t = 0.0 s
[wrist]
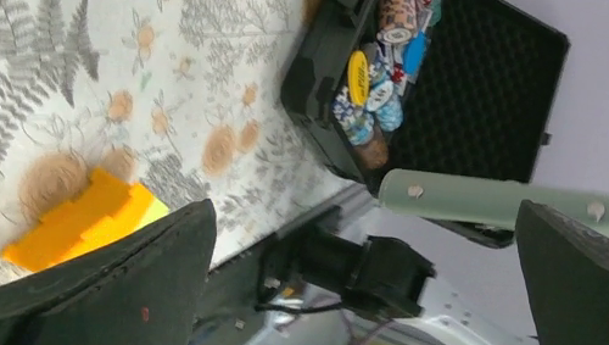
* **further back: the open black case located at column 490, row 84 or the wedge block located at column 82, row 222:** the open black case
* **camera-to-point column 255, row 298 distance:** 56.2 cm
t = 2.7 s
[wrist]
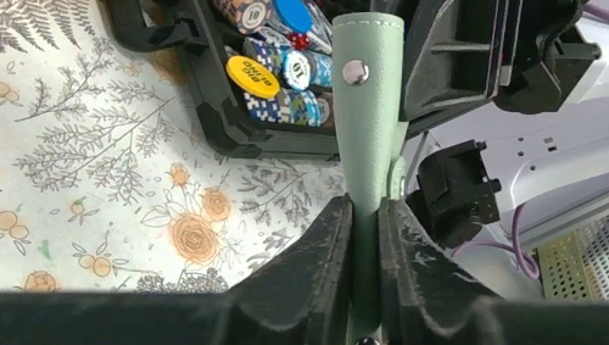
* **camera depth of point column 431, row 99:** 21.4 cm
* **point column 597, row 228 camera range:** 85.2 cm
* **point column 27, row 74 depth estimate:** 38.7 cm
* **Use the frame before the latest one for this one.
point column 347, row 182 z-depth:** 74.0 cm
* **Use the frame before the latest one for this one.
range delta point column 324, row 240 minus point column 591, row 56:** -11.1 cm
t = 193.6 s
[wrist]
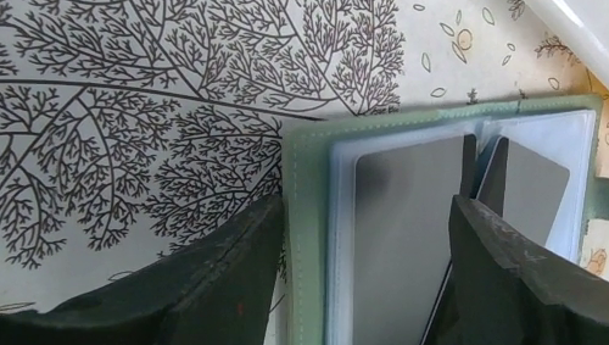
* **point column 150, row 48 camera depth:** 12.9 cm
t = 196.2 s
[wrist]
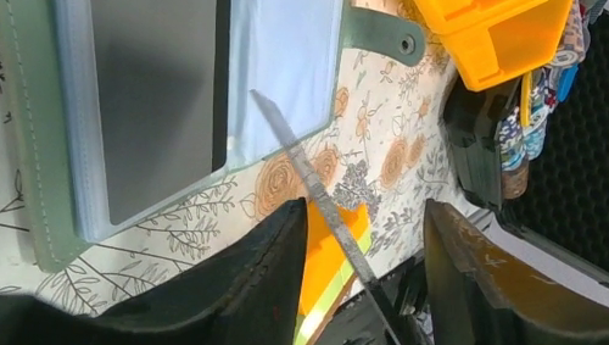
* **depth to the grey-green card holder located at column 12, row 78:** 13.6 cm
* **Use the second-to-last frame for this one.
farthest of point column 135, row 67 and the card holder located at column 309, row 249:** the card holder located at column 309, row 249
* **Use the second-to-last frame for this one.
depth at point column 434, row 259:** 18.2 cm
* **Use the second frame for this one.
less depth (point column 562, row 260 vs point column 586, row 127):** point column 586, row 127
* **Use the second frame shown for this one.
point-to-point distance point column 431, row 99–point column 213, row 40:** 29.4 cm
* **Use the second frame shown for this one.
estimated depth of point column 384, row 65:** 12.9 cm
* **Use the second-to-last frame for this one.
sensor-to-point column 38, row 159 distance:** 12.3 cm
